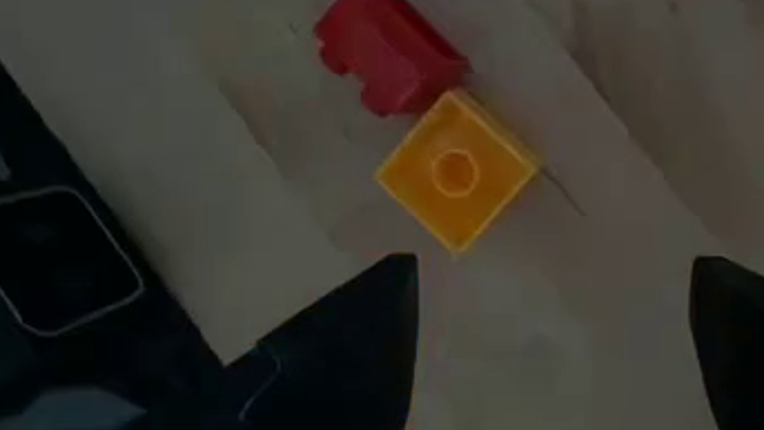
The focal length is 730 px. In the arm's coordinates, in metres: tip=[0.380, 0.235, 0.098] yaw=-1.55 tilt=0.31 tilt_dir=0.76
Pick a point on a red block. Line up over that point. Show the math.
Red block: at (384, 45)
Spot straight below the gripper: (605, 176)
Offset right in the picture ≈ -0.054 m
Offset up in the picture ≈ 0.036 m
Picture right, in the arm's axes = (cos(yaw), sin(yaw)) = (cos(-1.55), sin(-1.55)) = (0.021, -1.000)
Picture up, in the arm's axes = (-sin(yaw), cos(yaw)) = (1.000, 0.021)
Move = offset right × picture right + offset up × picture up = -0.054 × (0.021, -1.000) + 0.036 × (1.000, 0.021) = (0.035, 0.055) m
Target = tip + move = (0.380, 0.235) + (0.035, 0.055) = (0.415, 0.290) m
Distance to move = √(0.035² + 0.055²) = 0.065 m
Lined up to begin with (within 0.02 m)? 0.065 ≥ 0.02, so no
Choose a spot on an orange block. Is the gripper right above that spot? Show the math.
Orange block: at (457, 168)
Spot straight below the gripper: (605, 176)
Offset right in the picture ≈ -0.037 m
Offset up in the picture ≈ 0.005 m
Picture right, in the arm's axes = (cos(yaw), sin(yaw)) = (cos(-1.55), sin(-1.55)) = (0.021, -1.000)
Picture up, in the arm's axes = (-sin(yaw), cos(yaw)) = (1.000, 0.021)
Move = offset right × picture right + offset up × picture up = -0.037 × (0.021, -1.000) + 0.005 × (1.000, 0.021) = (0.004, 0.037) m
Target = tip + move = (0.380, 0.235) + (0.004, 0.037) = (0.384, 0.272) m
Distance to move = √(0.004² + 0.037²) = 0.037 m
Lined up (within 0.02 m)? 0.037 ≥ 0.02, so no
